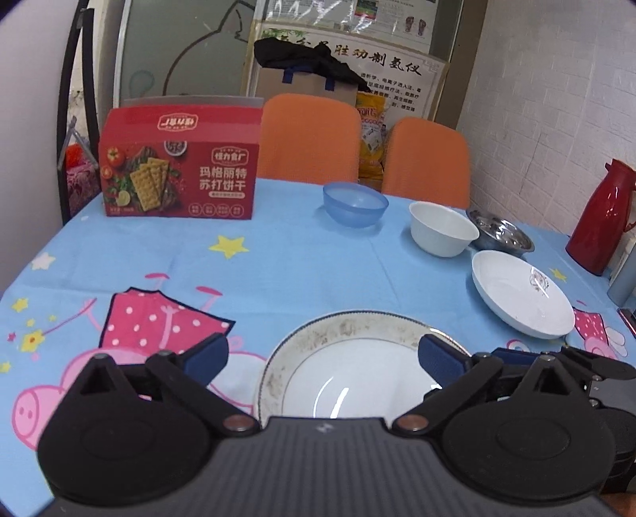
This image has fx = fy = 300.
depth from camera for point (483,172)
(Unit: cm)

I'd say 111.3cm.

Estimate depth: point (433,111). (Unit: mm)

That's 1280mm.

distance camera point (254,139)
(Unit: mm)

I'd say 331mm.

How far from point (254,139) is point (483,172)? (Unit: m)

~1.119m

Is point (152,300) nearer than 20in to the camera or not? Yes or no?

Yes

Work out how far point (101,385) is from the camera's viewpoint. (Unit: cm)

Approximately 7.1cm.

